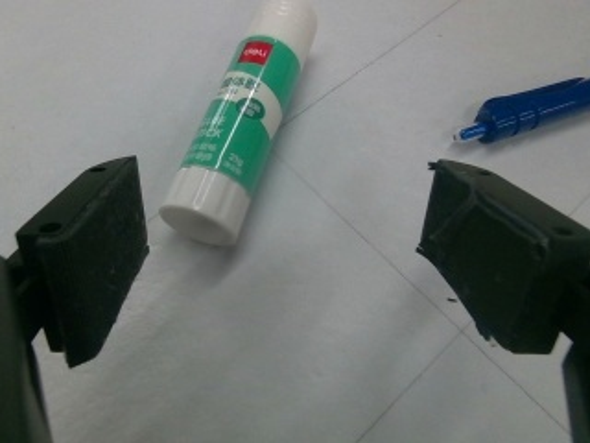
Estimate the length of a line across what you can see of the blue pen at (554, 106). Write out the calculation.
Real span ≈ 1.3 cm
Endpoints: (547, 85), (558, 119)
Span in the image = √((558 - 547)² + (119 - 85)²) = 36 px
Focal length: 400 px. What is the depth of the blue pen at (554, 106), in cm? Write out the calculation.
Distance from the camera = focal length · real span / span in the image = 400 · 1.3 / 36 = 14.4 cm
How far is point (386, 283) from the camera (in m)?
0.126
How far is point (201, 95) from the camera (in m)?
0.162
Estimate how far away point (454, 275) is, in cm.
9.2
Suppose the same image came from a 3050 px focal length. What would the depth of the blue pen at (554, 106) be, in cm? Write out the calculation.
Distance from the camera = focal length · real span / span in the image = 3050 · 1.3 / 36 = 110.1 cm
